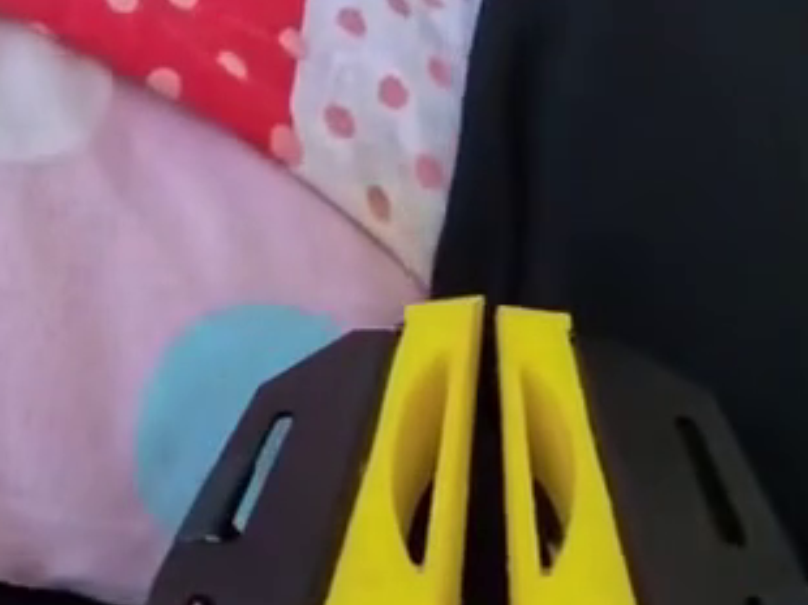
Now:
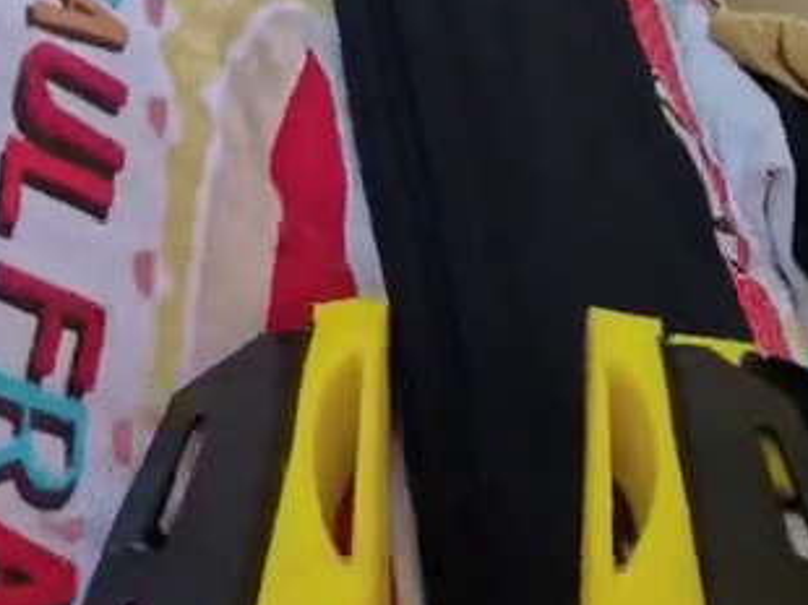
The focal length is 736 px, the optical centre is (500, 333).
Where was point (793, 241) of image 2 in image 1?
out of view
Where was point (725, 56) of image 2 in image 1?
out of view
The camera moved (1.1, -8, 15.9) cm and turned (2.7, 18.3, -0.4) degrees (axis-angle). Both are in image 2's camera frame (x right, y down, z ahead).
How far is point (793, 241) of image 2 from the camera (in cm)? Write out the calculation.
In image 1: out of view, so can't triangulate
Depth ≈ 81.2 cm
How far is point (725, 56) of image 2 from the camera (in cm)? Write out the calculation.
In image 1: out of view, so can't triangulate
Depth ≈ 89.0 cm
